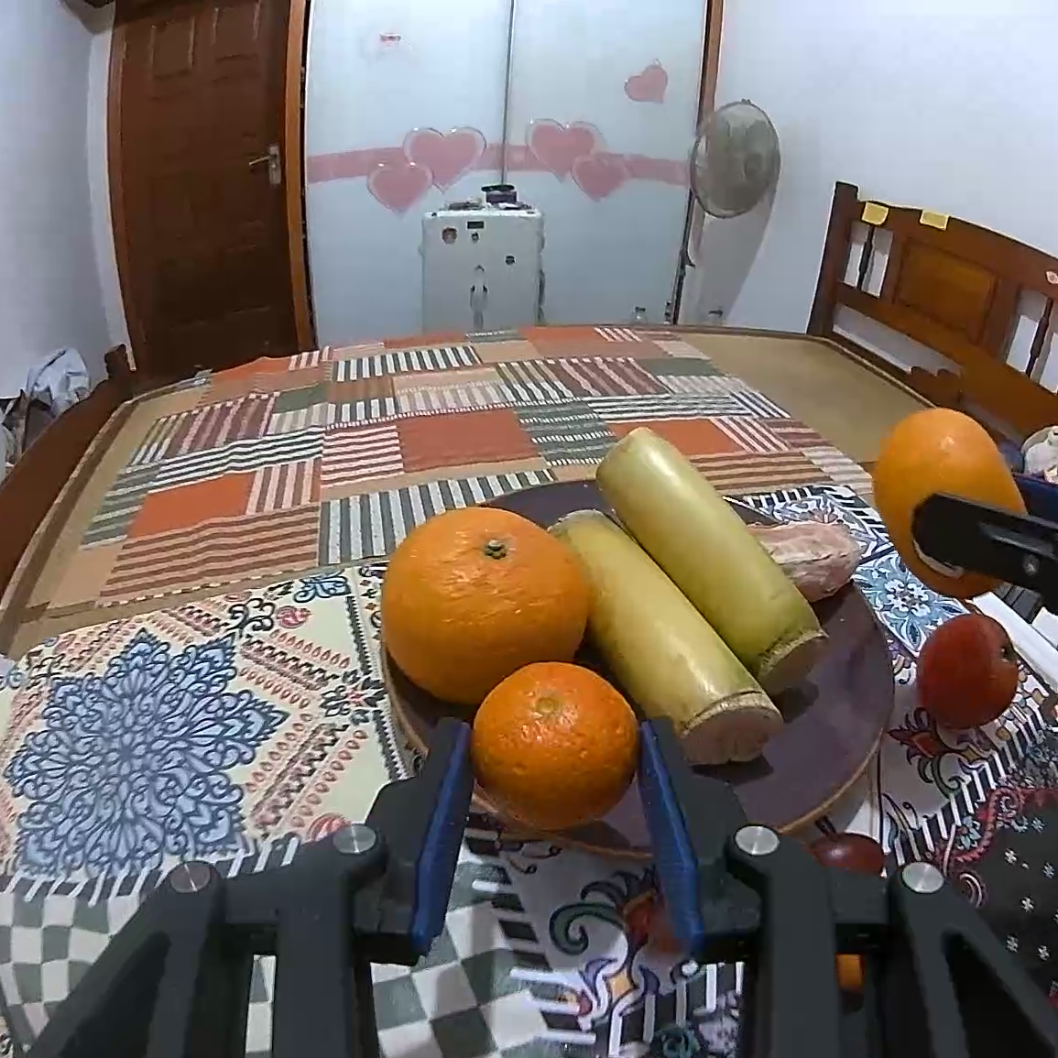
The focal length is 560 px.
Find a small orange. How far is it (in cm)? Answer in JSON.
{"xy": [554, 737], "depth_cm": 10.9}
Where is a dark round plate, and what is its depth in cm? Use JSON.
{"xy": [839, 713], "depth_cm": 18.1}
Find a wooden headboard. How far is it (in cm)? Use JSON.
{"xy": [956, 283], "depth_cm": 96.5}
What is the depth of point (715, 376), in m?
1.04
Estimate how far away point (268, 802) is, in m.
0.16
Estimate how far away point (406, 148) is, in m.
1.41
